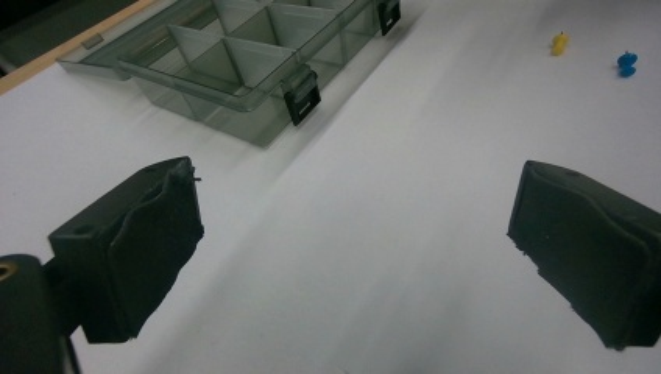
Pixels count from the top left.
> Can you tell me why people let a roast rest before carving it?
Resting lets the meat hold on to more of its juices when it is cut.
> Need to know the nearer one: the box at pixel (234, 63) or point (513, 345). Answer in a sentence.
The box at pixel (234, 63) and point (513, 345) differ in depth, and the closer of them is point (513, 345).
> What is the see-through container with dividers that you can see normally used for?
Storing and sorting small items.
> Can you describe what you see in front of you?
I see a white surface with an open, see-through grey compartment box with black latches at the upper left. A yellow pushpin and a blue pushpin lie at the upper right. My two dark gripper fingers are visible on the left and right sides.
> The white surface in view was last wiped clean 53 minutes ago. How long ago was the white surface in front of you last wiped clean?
The white surface was last wiped clean 53 minutes ago.
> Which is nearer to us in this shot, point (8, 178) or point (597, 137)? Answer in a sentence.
Between point (8, 178) and point (597, 137), the one more in the foreground is point (597, 137).
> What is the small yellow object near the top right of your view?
A yellow pushpin.
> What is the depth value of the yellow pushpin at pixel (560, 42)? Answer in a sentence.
The distance from the camera to the yellow pushpin at pixel (560, 42) comes out to 22.7 centimetres.
